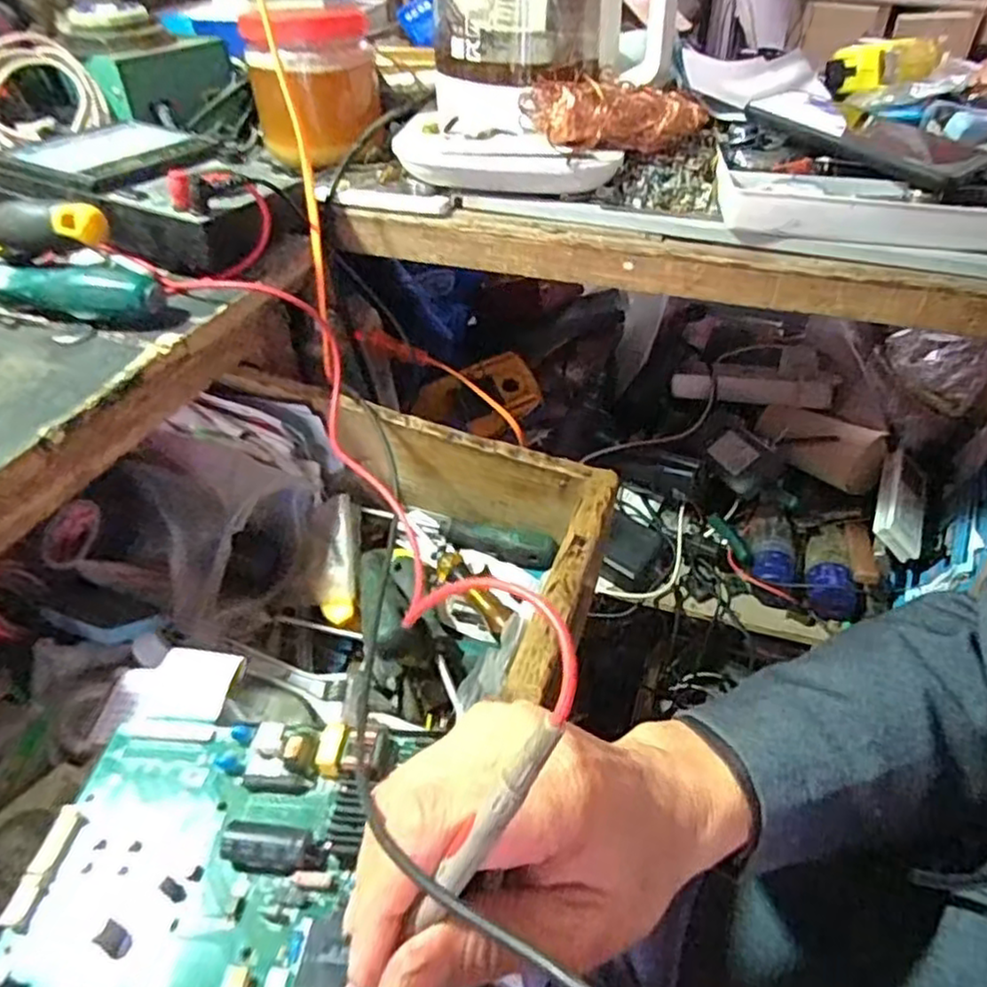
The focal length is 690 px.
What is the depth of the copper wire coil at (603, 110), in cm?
49.6
